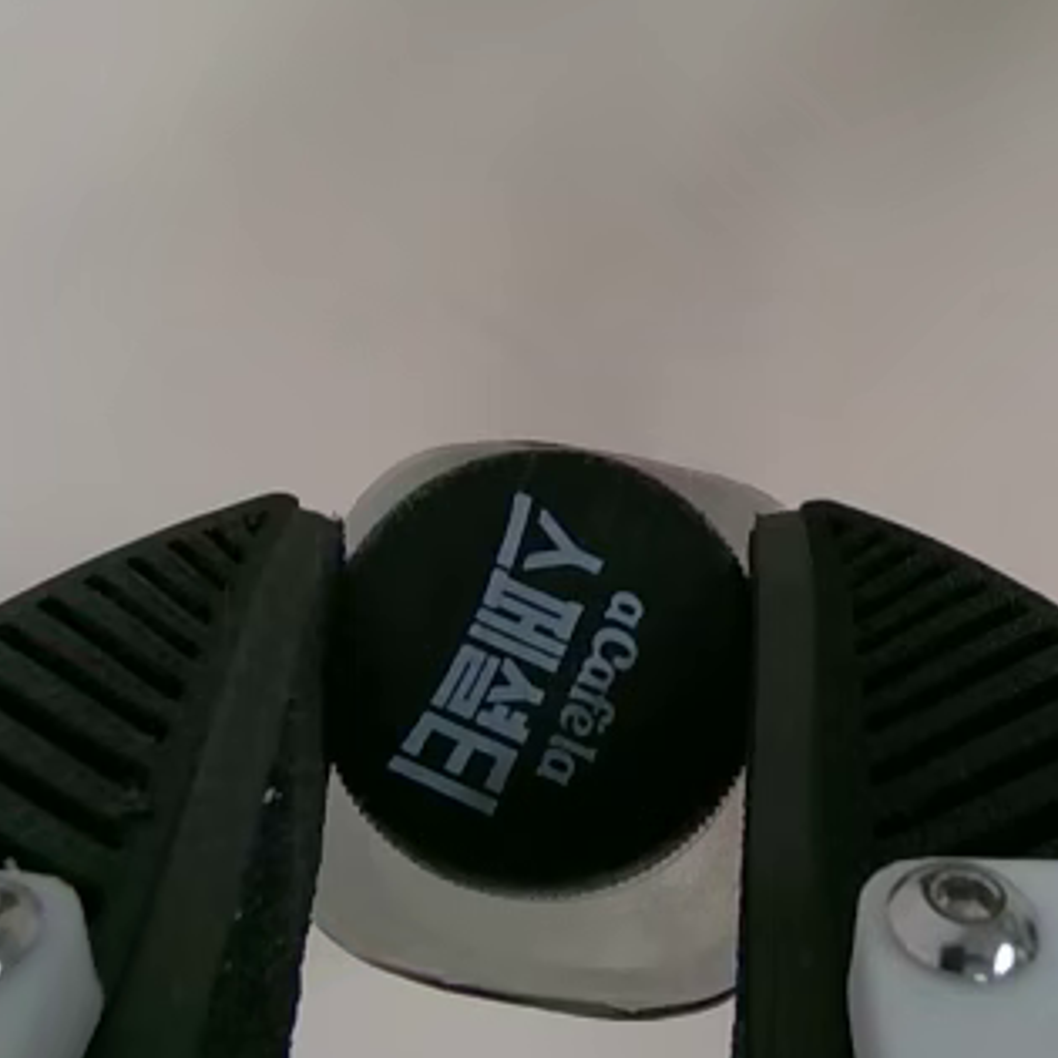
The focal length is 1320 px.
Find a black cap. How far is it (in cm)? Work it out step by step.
Location: (539, 707)
Edges: (539, 451), (539, 891)
Apparent size = 891 - 451 = 440 px
True size ≈ 3.7 cm
Depth = focal length * true size / apparent size = 1320 * 3.7 / 440 = 11.1 cm
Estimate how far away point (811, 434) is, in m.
0.35
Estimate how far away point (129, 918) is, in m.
0.07
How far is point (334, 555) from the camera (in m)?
0.12
